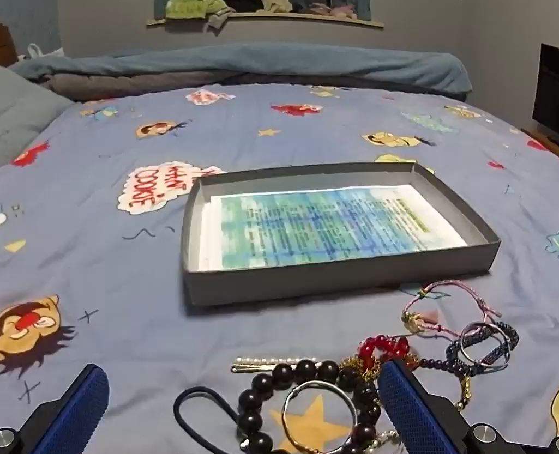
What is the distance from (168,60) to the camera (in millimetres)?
1070

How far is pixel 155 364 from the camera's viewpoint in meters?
0.204

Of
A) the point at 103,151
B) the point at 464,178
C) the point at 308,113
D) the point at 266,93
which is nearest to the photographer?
the point at 464,178

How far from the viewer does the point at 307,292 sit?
26.3 cm

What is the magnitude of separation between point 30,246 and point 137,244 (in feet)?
0.479

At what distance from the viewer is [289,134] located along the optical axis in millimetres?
639

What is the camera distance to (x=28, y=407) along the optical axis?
155mm

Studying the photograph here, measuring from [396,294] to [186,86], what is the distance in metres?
1.066

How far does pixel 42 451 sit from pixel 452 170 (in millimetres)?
603

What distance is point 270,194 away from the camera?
0.419 m

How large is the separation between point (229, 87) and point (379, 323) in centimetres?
101.4

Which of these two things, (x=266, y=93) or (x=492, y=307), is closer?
(x=492, y=307)

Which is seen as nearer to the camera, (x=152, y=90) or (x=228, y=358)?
(x=228, y=358)

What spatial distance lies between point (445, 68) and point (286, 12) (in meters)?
1.403

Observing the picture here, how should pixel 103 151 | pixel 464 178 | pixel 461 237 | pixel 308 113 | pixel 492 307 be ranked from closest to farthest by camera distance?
pixel 492 307
pixel 461 237
pixel 464 178
pixel 103 151
pixel 308 113

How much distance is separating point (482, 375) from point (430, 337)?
2.04 inches

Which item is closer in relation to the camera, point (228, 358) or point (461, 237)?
point (228, 358)

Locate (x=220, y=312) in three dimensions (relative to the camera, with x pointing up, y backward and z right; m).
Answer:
(-0.068, -0.257, -0.047)

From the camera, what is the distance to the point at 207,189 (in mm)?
405

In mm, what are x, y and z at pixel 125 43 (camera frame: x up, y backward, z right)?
(1318, -1902, -1007)

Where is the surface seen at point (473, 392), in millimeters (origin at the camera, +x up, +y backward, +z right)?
(-106, -182, 137)

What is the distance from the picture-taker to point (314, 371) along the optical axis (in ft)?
0.657

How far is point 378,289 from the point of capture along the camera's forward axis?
0.275m
